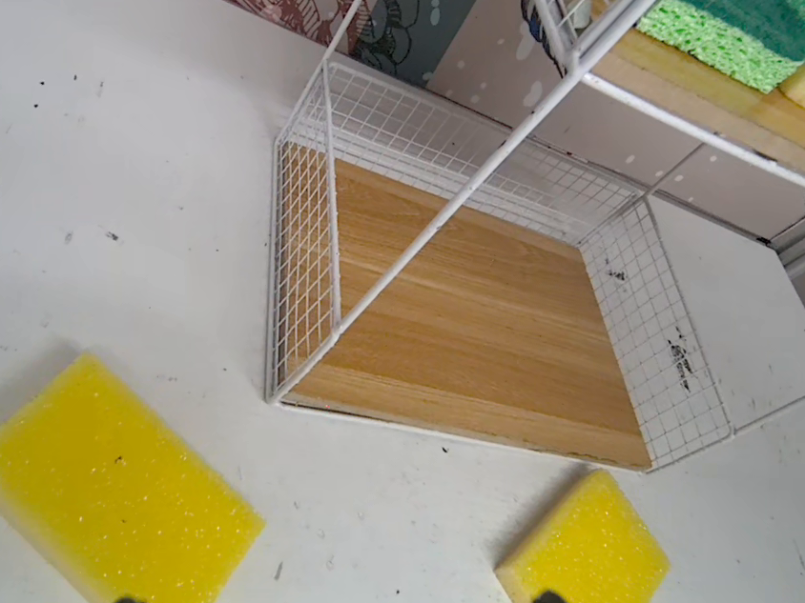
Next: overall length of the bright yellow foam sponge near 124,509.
approx. 11.3 cm
